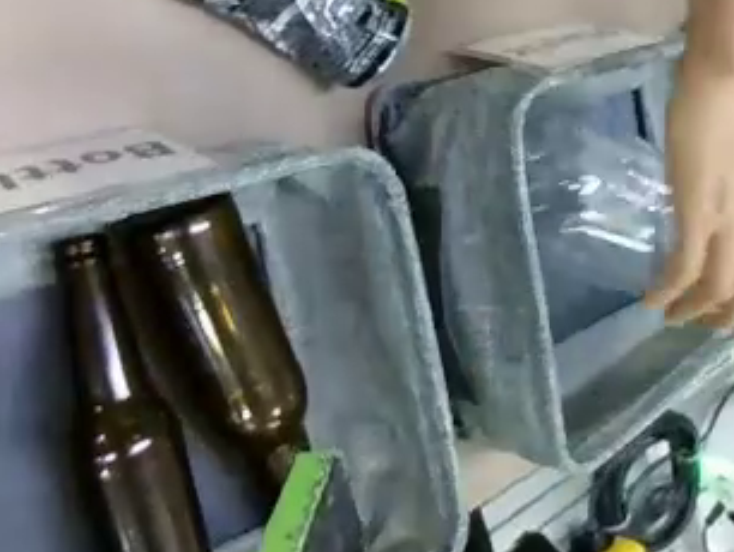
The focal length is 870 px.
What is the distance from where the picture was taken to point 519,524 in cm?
77.9

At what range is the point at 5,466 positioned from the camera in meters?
0.367

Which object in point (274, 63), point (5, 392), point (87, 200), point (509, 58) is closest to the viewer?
point (87, 200)

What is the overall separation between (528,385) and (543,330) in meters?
0.035

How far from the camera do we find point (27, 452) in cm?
37.3

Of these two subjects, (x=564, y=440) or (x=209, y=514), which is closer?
(x=209, y=514)

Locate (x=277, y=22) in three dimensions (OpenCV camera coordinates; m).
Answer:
(-0.046, -0.126, 0.421)

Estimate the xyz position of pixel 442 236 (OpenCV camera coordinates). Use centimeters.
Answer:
(3.9, -2.1, 45.3)

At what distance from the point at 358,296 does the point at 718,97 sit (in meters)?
0.201

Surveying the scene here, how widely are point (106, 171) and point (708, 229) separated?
27.6cm

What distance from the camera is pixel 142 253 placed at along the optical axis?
377 millimetres

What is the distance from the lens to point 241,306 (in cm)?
38.6

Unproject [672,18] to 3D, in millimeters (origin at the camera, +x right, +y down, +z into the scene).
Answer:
(253, -213, 669)

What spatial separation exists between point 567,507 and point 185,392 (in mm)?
520

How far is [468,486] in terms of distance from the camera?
0.549 metres

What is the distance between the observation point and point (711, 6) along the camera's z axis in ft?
1.155

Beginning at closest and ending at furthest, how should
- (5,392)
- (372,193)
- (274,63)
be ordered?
(5,392) < (372,193) < (274,63)

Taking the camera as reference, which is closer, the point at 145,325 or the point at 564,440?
the point at 145,325

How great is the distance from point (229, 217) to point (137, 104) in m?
0.079

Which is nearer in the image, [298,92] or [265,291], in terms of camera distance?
[265,291]

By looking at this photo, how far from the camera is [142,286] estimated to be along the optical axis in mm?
383

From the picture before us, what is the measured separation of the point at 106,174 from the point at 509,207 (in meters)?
0.193

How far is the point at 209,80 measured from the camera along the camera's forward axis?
427mm
